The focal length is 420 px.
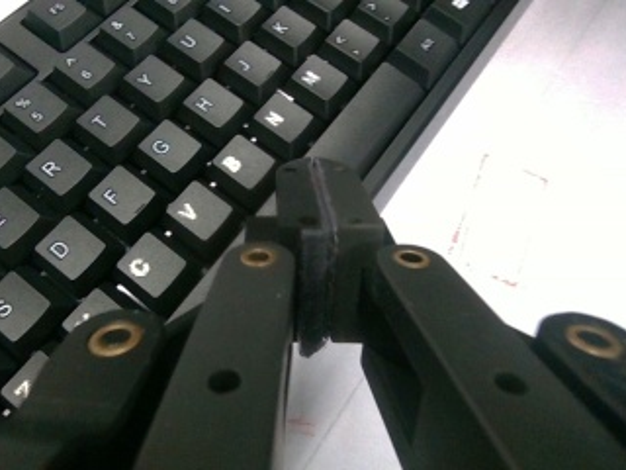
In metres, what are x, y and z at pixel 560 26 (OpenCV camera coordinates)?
(0.101, -0.085, 0.180)

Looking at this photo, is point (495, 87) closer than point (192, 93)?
No

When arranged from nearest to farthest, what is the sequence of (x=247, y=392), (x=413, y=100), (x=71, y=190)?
1. (x=247, y=392)
2. (x=71, y=190)
3. (x=413, y=100)

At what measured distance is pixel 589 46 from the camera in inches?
6.98

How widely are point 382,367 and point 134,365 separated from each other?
0.149 ft

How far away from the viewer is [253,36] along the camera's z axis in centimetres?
14.2

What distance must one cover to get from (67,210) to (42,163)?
0.015 metres

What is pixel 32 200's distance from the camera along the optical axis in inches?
4.29

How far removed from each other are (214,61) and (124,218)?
5.9cm

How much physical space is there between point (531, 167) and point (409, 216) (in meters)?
0.049

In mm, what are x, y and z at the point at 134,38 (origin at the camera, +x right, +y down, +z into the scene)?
(-57, -62, 129)

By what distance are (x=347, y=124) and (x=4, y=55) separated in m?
0.107

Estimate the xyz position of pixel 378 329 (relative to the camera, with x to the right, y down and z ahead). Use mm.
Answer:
(12, 18, 81)

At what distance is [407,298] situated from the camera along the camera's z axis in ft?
0.227

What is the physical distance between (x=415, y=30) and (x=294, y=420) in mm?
131

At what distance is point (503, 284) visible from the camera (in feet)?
0.452

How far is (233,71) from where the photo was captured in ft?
0.428

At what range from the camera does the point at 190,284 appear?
0.362ft

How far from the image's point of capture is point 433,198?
14.6 centimetres

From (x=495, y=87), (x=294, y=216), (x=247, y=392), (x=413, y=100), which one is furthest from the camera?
(x=495, y=87)

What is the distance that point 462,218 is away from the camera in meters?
0.144

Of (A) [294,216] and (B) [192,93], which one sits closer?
(A) [294,216]

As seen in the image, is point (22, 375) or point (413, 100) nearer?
point (22, 375)
